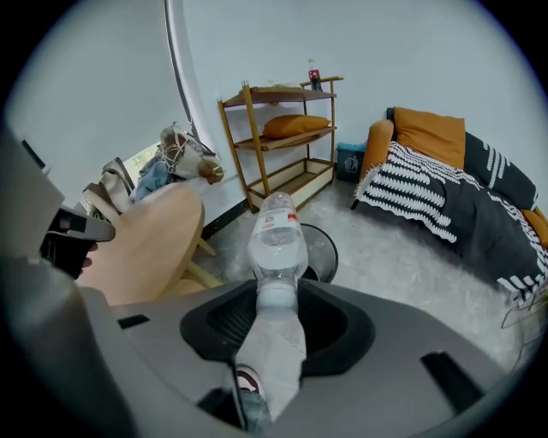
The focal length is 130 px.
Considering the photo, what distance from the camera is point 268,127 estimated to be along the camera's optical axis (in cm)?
63.4

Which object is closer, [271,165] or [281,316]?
[281,316]

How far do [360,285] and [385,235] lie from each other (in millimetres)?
348

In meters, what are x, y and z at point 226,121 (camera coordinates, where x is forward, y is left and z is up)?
(0.513, 0.241, 0.472)

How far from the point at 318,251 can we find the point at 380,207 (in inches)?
16.92

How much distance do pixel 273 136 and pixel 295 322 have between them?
90.6cm

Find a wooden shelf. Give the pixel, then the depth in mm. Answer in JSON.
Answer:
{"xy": [282, 145], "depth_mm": 506}

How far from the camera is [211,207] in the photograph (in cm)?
72.2

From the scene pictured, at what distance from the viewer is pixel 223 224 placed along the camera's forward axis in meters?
0.845

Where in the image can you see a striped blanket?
[428,187]

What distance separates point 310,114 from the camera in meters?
0.861

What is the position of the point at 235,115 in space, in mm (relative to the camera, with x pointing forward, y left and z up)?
(575, 226, 565)

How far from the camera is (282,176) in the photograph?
1.006m

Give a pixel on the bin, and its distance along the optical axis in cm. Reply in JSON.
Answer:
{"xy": [324, 249], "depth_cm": 39.0}

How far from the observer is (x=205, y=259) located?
68.5 cm

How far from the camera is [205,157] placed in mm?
499

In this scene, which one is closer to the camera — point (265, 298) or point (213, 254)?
point (265, 298)

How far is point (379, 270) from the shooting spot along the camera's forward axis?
48.1cm

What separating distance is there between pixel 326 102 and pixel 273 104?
1.952ft

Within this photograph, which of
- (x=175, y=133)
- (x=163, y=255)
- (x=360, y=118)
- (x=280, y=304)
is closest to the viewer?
(x=280, y=304)

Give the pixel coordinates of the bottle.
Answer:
(276, 244)
